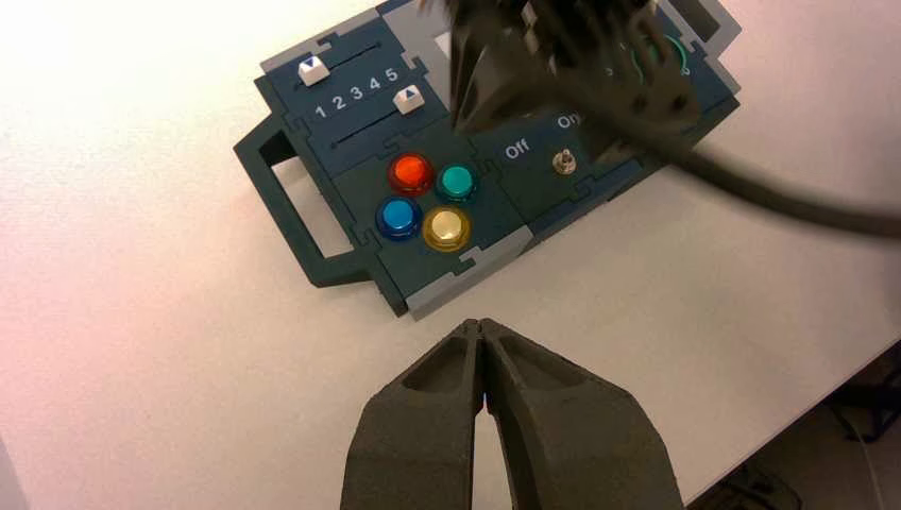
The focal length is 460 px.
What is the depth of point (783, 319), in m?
0.411
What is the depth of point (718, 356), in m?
0.401
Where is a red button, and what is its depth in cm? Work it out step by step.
Position in the image: (411, 174)
Edge pixels: (388, 174), (434, 174)
Apparent span = 434 − 388 = 46 px
True span ≈ 3.2 cm
Distance = focal length × true span / apparent span = 460 × 3.2 / 46 = 32.0 cm
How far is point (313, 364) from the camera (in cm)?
38.4
